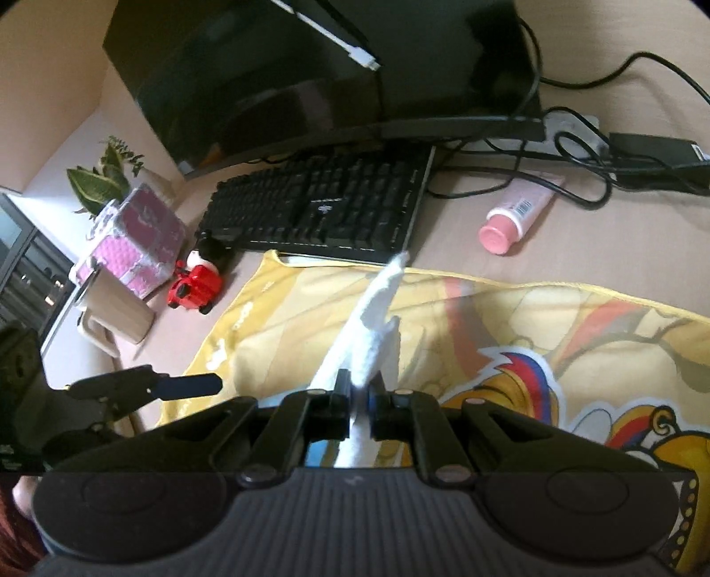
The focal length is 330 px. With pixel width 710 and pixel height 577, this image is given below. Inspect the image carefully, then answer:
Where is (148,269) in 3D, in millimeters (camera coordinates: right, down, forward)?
(-356, -52, 495)

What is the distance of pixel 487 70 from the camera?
16.4cm

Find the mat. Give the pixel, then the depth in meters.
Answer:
(510,320), 0.206 meters

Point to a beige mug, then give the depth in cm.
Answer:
(116, 310), 42.4 cm

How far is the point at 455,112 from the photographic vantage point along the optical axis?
0.681 ft

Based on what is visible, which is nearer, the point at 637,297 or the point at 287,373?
the point at 637,297

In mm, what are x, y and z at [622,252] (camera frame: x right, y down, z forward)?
(205, -35, 189)

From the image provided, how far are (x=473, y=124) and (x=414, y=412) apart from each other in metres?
0.21

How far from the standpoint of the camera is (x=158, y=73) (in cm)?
37.2

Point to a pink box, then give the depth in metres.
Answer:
(133, 240), 0.455 metres

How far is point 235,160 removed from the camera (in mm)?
460

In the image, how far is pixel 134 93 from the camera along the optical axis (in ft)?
1.51

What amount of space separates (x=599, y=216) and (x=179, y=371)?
47.0 cm

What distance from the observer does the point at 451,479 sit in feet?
0.17

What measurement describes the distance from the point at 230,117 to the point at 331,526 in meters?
0.47

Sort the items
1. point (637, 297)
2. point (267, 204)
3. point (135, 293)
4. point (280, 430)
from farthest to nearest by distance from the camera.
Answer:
point (135, 293) → point (267, 204) → point (637, 297) → point (280, 430)

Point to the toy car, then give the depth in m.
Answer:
(195, 286), 0.383 m

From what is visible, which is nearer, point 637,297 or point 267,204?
point 637,297

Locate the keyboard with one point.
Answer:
[323, 209]

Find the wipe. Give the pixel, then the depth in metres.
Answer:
(376, 310), 0.140 metres

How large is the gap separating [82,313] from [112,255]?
119 millimetres

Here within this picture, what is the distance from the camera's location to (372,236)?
11.32 inches

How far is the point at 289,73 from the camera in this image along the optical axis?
26.6cm
